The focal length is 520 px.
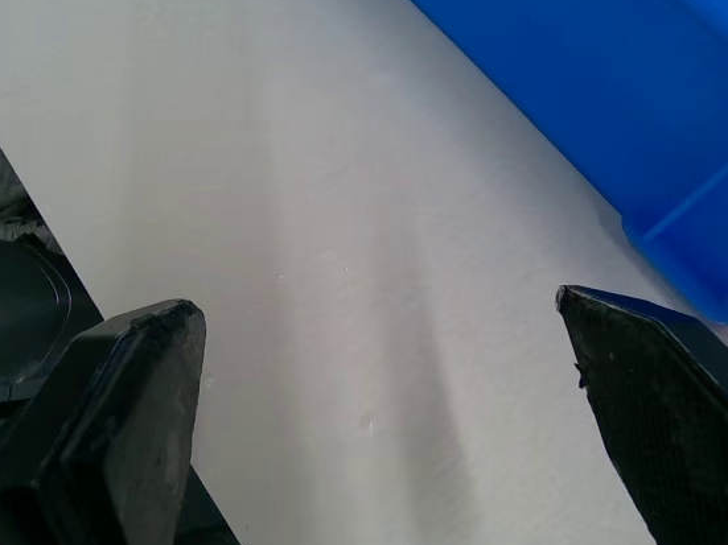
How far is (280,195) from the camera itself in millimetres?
209

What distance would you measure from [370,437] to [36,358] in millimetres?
244

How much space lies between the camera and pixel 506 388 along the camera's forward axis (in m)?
0.179

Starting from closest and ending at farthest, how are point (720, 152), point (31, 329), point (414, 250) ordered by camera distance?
point (720, 152) → point (414, 250) → point (31, 329)

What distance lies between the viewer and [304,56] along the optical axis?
0.763 ft

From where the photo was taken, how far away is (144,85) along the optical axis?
0.230 meters

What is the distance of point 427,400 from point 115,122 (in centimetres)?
17.7

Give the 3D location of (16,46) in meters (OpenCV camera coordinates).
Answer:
(-0.168, -0.109, 0.240)

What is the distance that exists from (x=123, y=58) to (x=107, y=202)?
7.7 cm

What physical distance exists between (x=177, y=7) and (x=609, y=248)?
224 mm

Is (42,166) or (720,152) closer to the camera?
(720,152)

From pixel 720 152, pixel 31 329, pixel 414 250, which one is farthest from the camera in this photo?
pixel 31 329

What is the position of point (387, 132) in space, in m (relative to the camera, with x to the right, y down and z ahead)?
(0.010, -0.059, 0.218)

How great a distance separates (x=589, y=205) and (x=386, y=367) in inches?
4.00

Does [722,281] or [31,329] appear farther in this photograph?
[31,329]

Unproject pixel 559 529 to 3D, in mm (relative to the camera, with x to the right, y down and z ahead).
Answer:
(60, 79, 162)

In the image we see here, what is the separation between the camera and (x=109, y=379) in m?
0.061

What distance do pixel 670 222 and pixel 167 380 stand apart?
0.572 feet

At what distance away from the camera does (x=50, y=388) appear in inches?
2.38

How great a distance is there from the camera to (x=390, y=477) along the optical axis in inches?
6.67

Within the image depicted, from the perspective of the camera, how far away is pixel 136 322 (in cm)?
7.6

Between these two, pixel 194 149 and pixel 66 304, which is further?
pixel 66 304

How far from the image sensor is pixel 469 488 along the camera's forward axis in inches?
6.60
